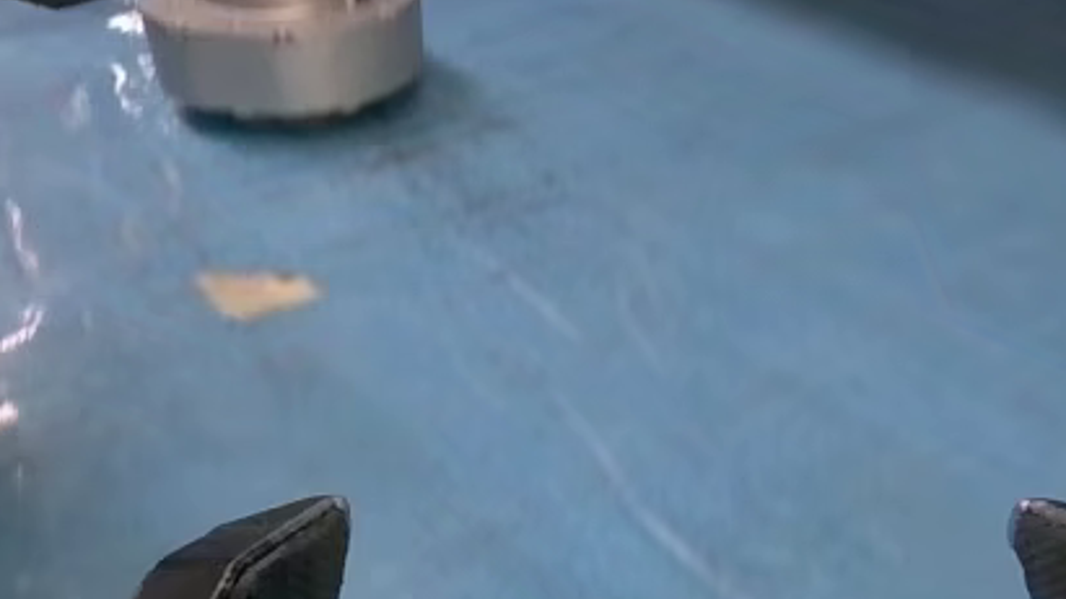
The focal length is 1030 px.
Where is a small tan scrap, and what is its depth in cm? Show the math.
Position in the image: (252, 291)
Endpoints: (203, 296), (320, 296)
Span in pixels = 320 - 203 = 117 px
Actual span ≈ 3.0 cm
Depth = focal length · actual span / span in pixels = 1030 · 3.0 / 117 = 26.4 cm
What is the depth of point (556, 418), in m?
0.23
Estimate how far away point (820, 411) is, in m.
0.24
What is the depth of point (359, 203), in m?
0.31
